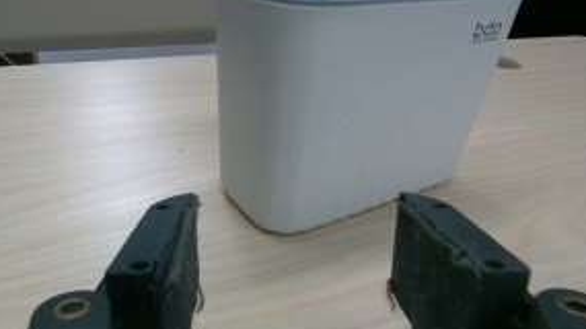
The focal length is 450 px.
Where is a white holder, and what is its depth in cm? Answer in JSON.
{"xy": [362, 93], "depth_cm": 19.0}
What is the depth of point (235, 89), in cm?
20.0
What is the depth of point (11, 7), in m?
1.29
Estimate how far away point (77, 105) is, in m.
0.34
